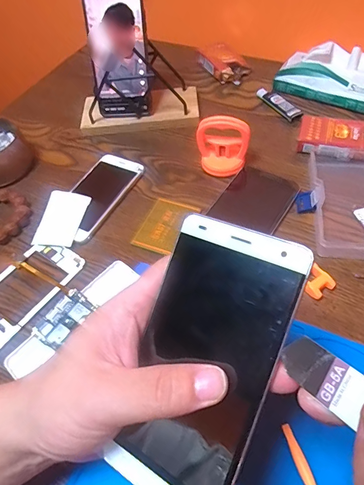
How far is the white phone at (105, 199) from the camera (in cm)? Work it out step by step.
Opposite edges: (138, 163), (74, 242)
Real size across the line of sight: about 12.5 cm
Size in the image = sqrt((138 - 74)^2 + (242 - 163)^2) = 102 px
Focal length: about 370 px
Depth = focal length * real size / size in the image = 370 * 12.5 / 102 = 45.3 cm
